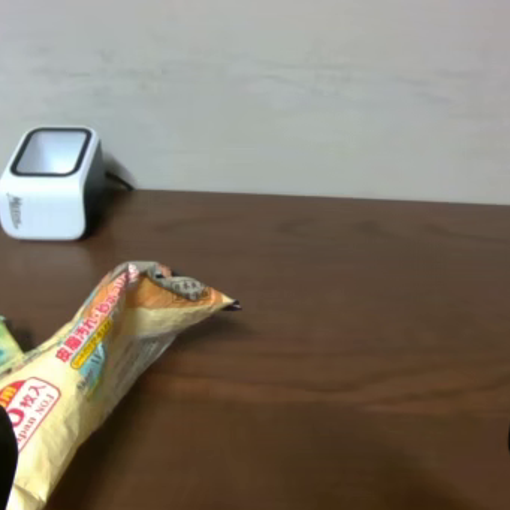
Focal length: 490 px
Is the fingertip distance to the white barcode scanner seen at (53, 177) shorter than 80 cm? yes
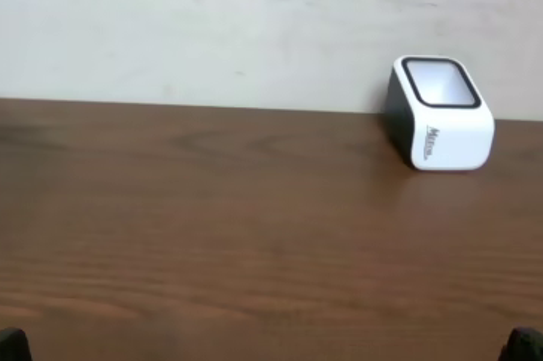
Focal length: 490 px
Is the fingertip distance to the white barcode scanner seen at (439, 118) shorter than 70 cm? yes
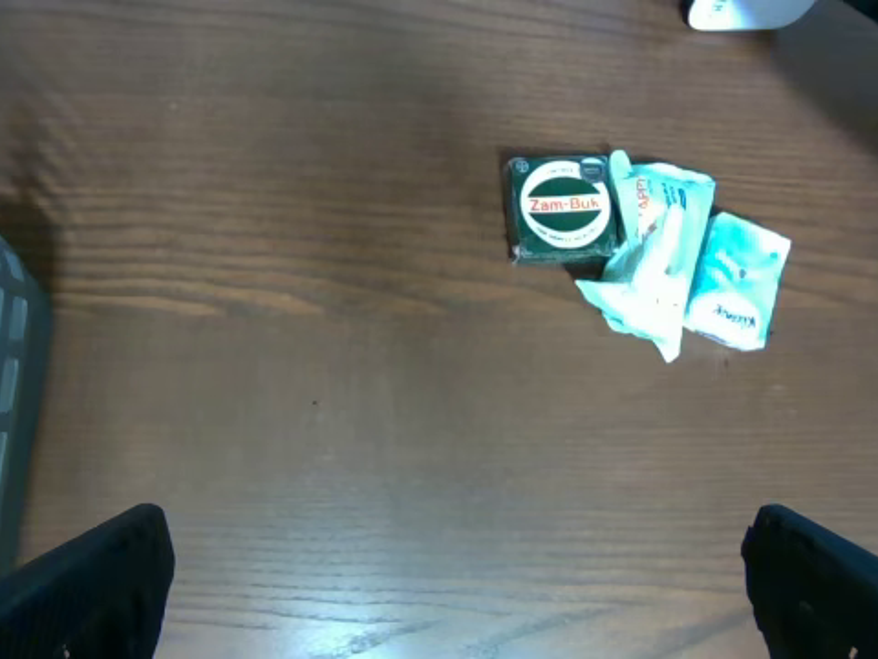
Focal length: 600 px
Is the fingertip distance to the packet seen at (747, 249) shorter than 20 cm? no
